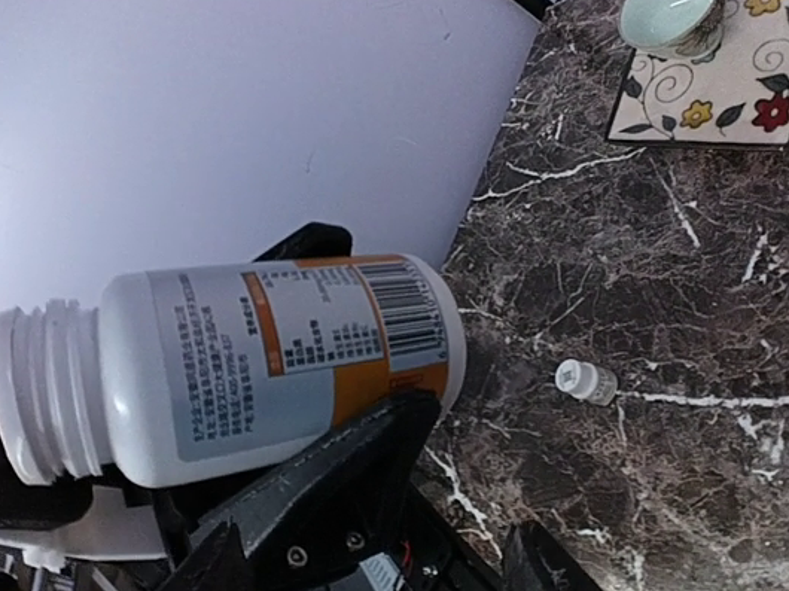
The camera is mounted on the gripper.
Tell me the x, y and z of the bottle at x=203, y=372 as seen from the camera, in m, with x right, y forward, z up. (-0.033, 0.093, -0.016)
